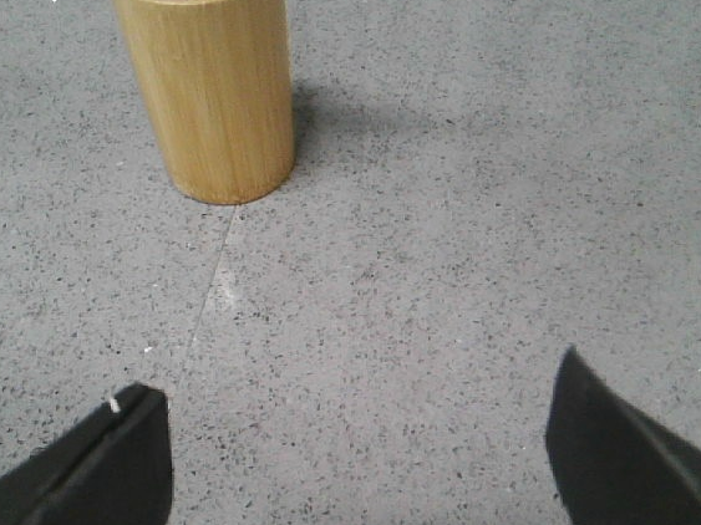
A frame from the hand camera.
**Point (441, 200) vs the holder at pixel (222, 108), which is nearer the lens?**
the holder at pixel (222, 108)

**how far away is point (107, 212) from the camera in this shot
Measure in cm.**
36.0 cm

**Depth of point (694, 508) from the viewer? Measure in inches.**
2.8 in

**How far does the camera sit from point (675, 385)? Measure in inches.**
11.8 in

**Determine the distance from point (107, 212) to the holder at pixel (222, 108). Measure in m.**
0.107 m

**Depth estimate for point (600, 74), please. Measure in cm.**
43.4 cm

